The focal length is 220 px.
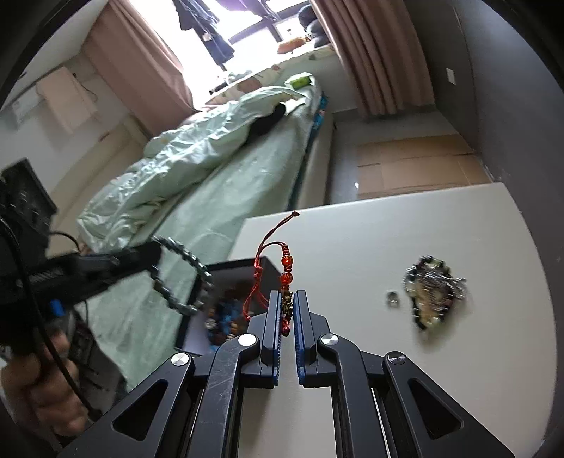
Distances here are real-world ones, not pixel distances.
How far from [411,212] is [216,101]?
1.899 metres

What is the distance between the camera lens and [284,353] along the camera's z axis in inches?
8.07

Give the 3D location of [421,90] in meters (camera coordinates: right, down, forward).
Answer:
(0.917, -1.024, 0.972)

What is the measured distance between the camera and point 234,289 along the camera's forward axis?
0.272 m

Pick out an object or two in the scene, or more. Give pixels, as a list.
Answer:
- red cord bracelet (286, 268)

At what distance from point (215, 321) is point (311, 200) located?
55.6 centimetres

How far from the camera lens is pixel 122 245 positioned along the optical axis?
679mm

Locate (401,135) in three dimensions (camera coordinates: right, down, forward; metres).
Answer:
(0.701, -0.645, 1.054)

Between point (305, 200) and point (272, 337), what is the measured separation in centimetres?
61.4

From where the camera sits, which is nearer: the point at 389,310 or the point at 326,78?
the point at 389,310

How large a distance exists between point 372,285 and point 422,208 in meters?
0.122

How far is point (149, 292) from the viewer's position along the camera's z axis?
386mm

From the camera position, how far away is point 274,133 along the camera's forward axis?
638 mm

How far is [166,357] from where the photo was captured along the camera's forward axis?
0.858ft

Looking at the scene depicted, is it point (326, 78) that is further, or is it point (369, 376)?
point (326, 78)

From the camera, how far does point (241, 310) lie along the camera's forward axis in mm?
227

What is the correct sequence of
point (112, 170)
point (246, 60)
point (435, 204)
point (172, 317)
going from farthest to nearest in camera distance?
1. point (246, 60)
2. point (112, 170)
3. point (172, 317)
4. point (435, 204)

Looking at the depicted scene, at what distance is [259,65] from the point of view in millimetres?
1559
